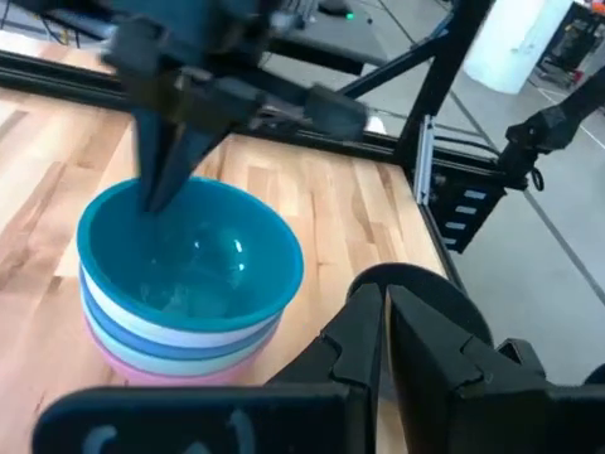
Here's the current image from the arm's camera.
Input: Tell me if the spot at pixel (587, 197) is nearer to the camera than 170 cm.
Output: no
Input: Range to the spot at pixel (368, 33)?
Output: 112.7 cm
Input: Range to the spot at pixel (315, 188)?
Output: 61.9 cm
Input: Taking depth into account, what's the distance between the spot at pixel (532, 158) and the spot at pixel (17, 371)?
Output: 80.9 cm
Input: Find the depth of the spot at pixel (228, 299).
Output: 33.5 cm
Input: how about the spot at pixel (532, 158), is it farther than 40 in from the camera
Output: no
